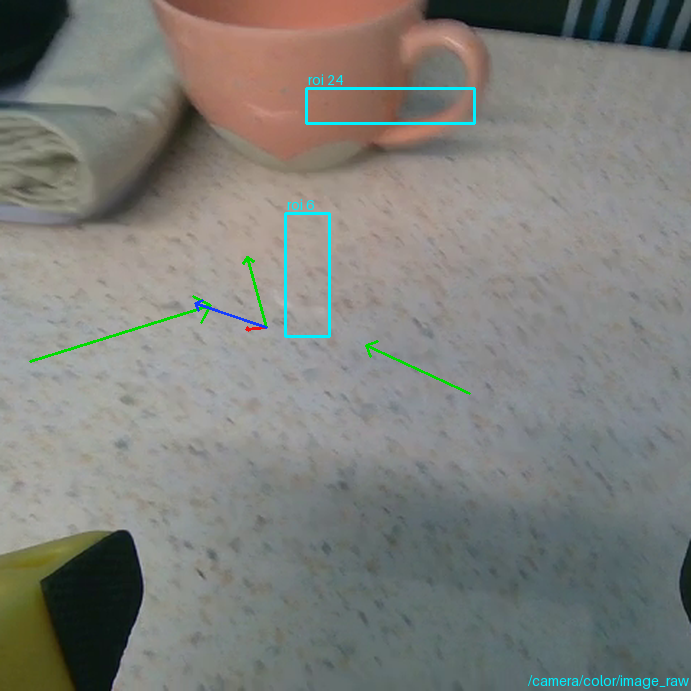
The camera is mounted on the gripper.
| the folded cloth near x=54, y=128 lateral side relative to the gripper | Left |
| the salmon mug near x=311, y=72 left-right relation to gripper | Left |
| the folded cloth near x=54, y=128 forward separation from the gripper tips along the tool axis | 0.146m |
